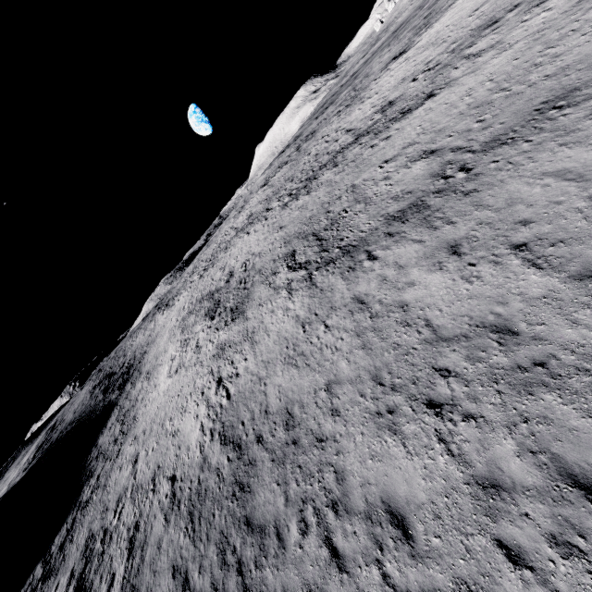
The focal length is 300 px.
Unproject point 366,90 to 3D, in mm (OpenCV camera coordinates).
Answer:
(9450, -27487, 39531)

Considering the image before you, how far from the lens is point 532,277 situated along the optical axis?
8.67m

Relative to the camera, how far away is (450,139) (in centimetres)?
1608

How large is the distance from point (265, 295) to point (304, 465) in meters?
13.4

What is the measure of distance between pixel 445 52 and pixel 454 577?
32.5m

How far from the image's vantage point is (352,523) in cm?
815

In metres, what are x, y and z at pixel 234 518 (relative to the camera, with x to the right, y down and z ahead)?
(-2.32, 8.41, 11.19)

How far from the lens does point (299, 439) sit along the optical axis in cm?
1125

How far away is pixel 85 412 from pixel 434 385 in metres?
62.7

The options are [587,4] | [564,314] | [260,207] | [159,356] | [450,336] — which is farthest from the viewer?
[260,207]

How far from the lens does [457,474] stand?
7145mm

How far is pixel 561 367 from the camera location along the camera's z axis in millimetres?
6973

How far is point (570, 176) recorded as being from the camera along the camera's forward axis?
970 cm

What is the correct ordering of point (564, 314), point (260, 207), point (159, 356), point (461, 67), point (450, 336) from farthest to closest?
point (260, 207)
point (159, 356)
point (461, 67)
point (450, 336)
point (564, 314)

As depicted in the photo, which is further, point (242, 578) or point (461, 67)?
point (461, 67)

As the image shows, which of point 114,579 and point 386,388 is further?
point 114,579

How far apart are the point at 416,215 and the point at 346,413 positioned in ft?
32.1

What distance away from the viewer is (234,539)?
34.8ft

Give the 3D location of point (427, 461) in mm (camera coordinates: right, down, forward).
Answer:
(3456, 4330, 7762)

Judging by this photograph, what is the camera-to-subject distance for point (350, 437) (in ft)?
32.1

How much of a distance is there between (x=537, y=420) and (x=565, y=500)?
5.03 ft

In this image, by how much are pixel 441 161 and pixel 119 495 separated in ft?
94.9

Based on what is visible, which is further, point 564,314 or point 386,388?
point 386,388
